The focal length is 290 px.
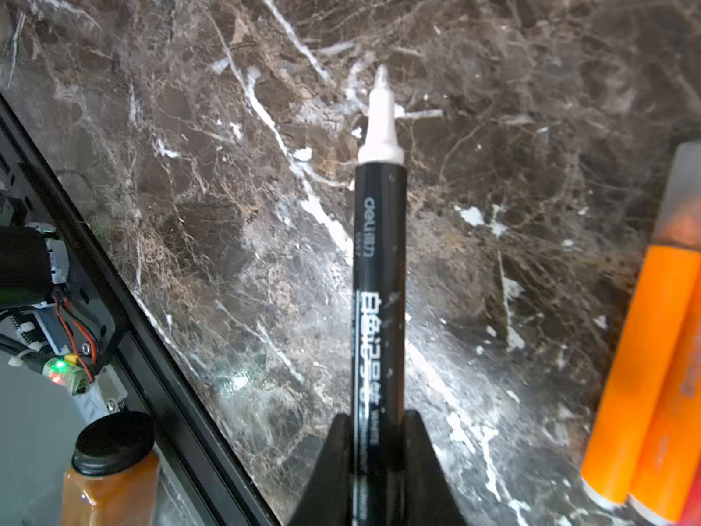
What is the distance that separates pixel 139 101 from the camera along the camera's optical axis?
0.238 meters

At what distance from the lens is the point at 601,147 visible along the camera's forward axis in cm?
11.1

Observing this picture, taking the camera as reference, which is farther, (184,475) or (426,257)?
(184,475)

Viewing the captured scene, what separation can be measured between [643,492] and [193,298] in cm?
26.3

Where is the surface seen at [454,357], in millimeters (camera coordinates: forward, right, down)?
(143, 52, 44)

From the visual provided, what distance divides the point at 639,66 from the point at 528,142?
4.5 cm

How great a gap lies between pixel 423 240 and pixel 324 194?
0.205 ft

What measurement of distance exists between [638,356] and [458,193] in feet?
0.305

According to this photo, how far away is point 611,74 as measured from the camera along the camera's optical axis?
10.8 cm

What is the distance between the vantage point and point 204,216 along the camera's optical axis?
0.215 meters

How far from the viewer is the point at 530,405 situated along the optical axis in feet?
0.421

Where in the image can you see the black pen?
(378, 273)

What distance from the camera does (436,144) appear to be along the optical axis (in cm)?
14.1

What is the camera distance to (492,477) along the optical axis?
0.138m

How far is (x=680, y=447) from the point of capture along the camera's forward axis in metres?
0.098

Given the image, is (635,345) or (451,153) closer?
(635,345)

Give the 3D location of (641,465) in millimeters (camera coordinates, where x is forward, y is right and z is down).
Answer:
(104, 113, 73)

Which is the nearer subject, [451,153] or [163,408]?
[451,153]
